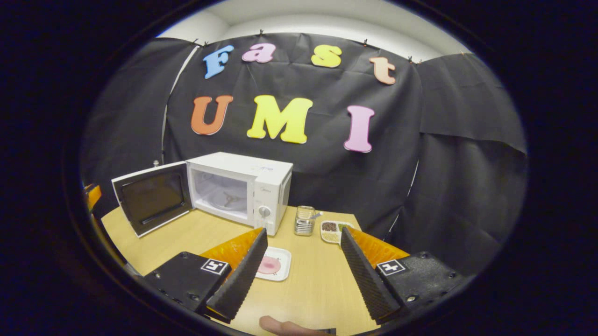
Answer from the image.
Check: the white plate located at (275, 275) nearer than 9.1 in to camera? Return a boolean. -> False
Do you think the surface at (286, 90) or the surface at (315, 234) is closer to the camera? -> The surface at (315, 234)
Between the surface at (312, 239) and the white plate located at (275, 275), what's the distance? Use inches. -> Roughly 9.7 in
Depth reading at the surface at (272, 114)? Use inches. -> Roughly 31.8 in
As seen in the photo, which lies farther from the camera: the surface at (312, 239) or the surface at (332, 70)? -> The surface at (332, 70)
